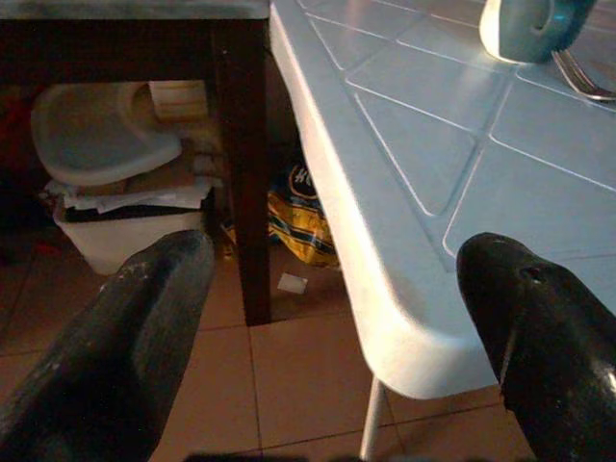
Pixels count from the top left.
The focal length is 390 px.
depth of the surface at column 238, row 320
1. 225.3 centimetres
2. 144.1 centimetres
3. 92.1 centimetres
3.
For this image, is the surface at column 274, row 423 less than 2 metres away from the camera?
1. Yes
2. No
1.
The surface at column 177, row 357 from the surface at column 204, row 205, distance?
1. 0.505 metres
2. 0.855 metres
2.
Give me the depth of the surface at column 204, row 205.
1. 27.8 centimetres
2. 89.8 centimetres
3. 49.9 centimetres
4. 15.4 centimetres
2.
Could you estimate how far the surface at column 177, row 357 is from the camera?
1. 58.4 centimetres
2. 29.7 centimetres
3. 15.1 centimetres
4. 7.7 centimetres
4.
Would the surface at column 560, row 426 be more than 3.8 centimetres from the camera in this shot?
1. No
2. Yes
2.
